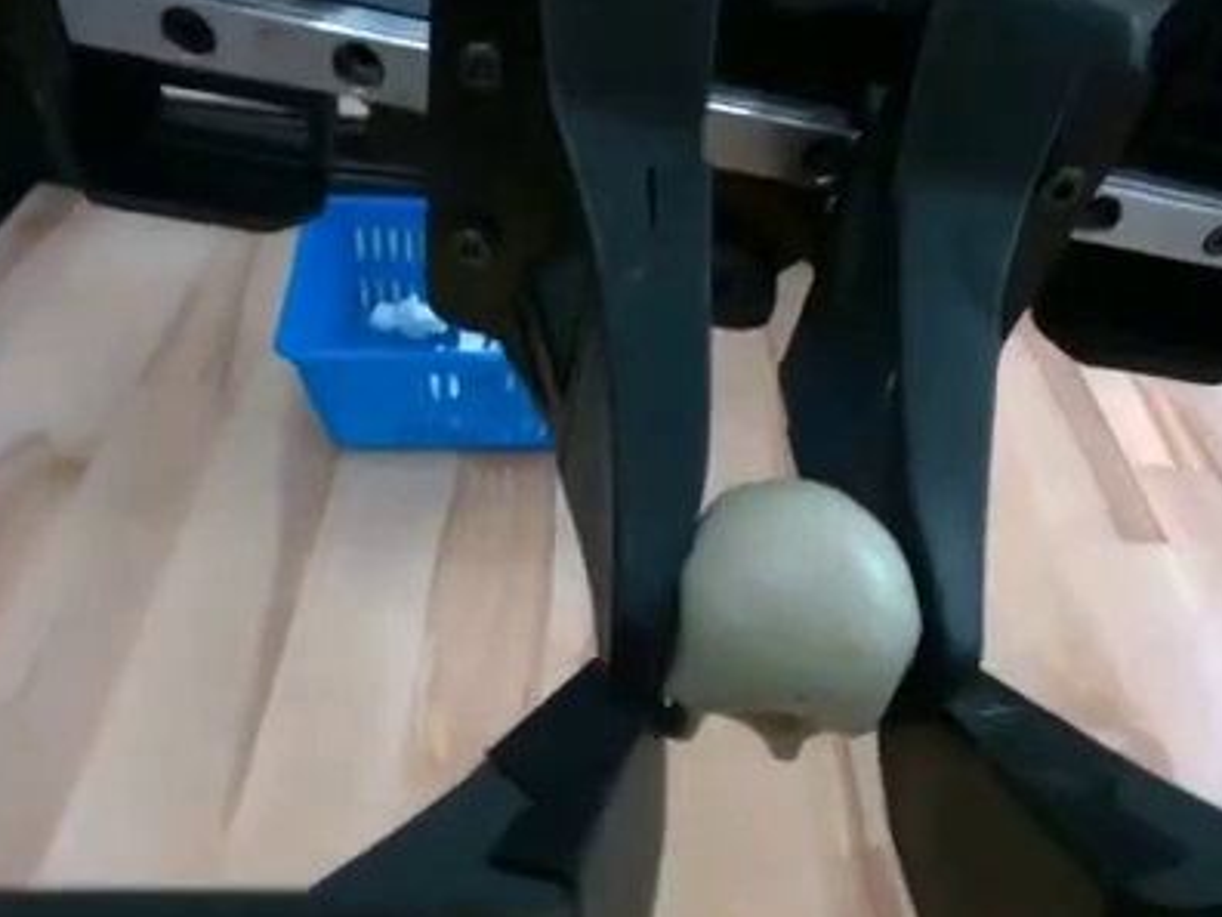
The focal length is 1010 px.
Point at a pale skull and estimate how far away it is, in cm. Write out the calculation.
Pixel: (794, 609)
Edges: (765, 736), (833, 489)
Size in the image = sqrt((833 - 765)^2 + (736 - 489)^2) = 256 px
Actual size ≈ 2.3 cm
Distance from the camera = focal length * actual size / size in the image = 1010 * 2.3 / 256 = 9.1 cm
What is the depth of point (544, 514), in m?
0.39
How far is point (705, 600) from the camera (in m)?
0.09
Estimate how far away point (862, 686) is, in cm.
8.6
